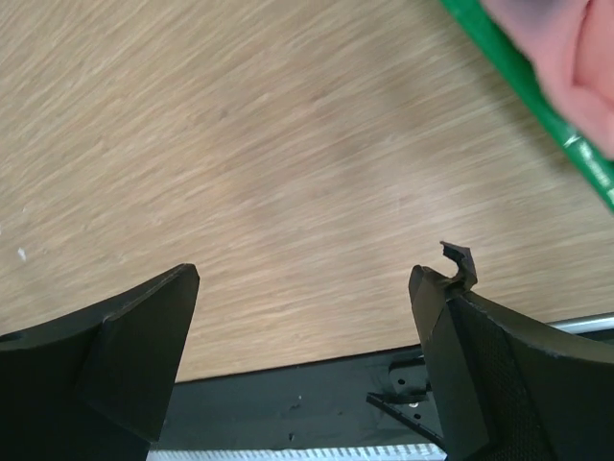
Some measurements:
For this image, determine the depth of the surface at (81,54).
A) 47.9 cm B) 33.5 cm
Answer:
B
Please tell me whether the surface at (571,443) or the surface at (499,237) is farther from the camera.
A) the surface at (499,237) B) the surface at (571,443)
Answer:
A
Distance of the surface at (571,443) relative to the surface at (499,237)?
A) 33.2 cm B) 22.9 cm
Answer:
B
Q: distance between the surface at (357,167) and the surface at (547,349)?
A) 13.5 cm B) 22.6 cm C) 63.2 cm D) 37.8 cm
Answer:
B
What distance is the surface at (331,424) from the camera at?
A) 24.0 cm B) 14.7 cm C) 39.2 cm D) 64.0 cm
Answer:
C
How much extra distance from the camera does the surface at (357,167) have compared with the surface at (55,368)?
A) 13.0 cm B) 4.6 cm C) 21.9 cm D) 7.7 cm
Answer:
C
